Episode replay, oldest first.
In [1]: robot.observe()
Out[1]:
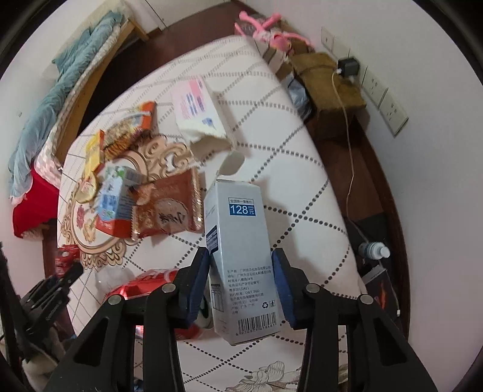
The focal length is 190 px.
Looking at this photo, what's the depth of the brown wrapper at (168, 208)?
~0.176 m.
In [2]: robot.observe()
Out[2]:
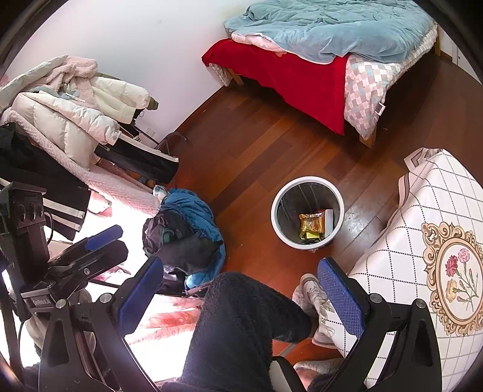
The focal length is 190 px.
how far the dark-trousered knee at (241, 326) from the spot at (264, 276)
~0.504 m.
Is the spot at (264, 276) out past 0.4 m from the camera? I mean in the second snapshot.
Yes.
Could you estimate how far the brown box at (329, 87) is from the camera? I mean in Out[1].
~0.411 m.
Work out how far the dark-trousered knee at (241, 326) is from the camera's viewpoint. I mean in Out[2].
~0.360 m.
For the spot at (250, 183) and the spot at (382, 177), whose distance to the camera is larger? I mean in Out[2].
The spot at (250, 183).
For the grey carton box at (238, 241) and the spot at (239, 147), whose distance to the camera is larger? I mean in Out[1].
The spot at (239, 147).
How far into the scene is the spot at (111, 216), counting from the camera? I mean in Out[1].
~0.185 m.
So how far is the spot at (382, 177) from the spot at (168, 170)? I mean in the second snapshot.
~1.158 m.
